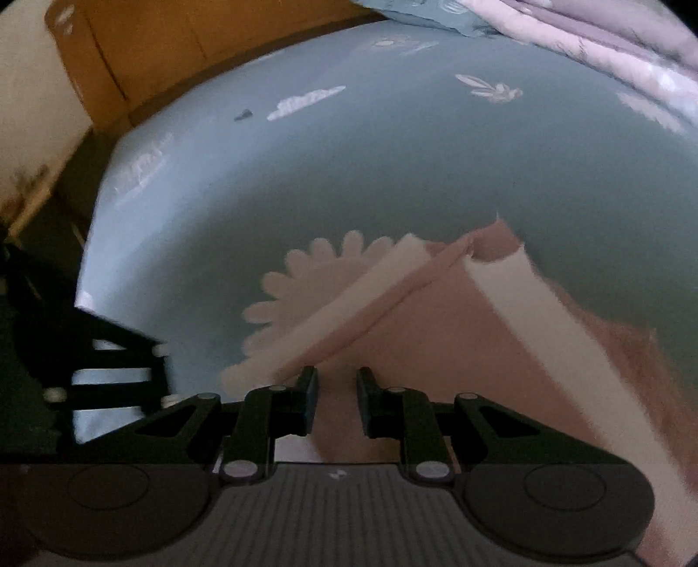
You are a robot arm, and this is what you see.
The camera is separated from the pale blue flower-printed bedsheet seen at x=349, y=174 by 0.279 m.
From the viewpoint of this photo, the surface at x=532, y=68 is 0.363 m away.
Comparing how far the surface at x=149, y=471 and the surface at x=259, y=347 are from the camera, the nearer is the surface at x=149, y=471.
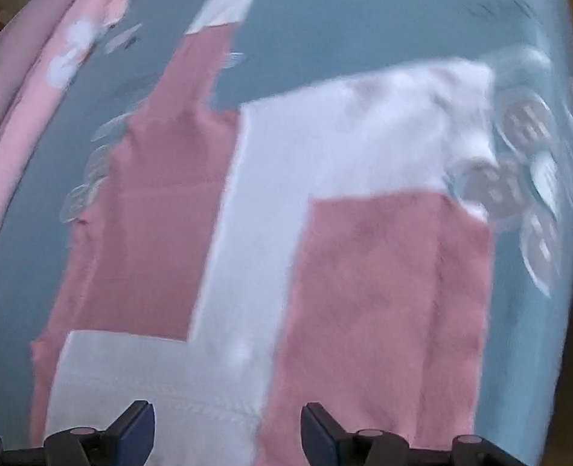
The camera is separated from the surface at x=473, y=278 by 0.294 m.
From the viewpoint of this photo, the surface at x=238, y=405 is 0.348 m away.
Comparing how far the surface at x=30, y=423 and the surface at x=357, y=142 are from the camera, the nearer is the surface at x=357, y=142.
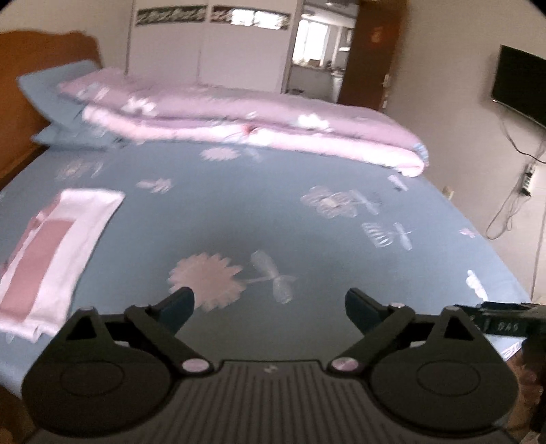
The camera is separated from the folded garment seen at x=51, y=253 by 0.416 m.
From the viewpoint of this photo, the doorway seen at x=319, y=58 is 3.653 m away.
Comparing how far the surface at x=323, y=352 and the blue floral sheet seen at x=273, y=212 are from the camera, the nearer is the surface at x=323, y=352.
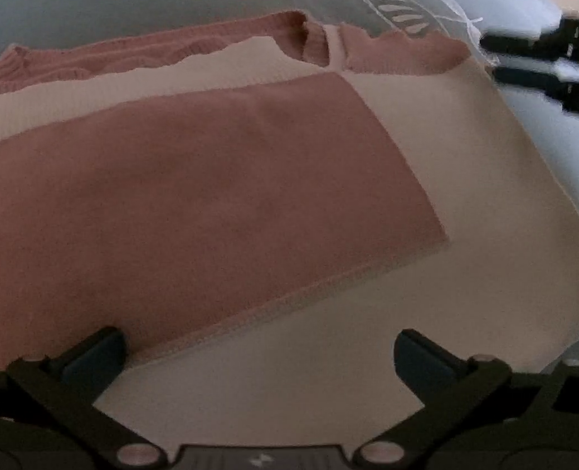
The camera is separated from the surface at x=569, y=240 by 0.231 m.
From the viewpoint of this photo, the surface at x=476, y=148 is 0.240 m away.
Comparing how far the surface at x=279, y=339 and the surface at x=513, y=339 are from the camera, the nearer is the surface at x=279, y=339.
